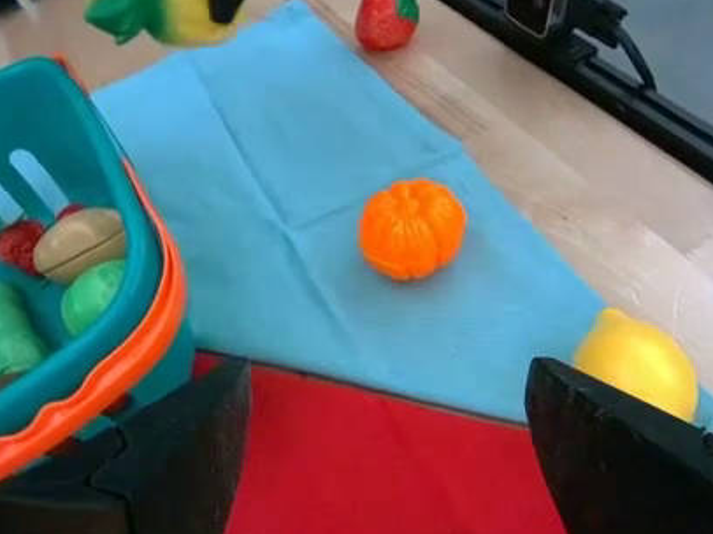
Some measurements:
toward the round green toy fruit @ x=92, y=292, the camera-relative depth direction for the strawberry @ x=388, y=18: closer
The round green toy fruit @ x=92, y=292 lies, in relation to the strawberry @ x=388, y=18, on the left side of it in the image.
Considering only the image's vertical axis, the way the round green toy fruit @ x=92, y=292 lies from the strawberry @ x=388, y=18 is down.
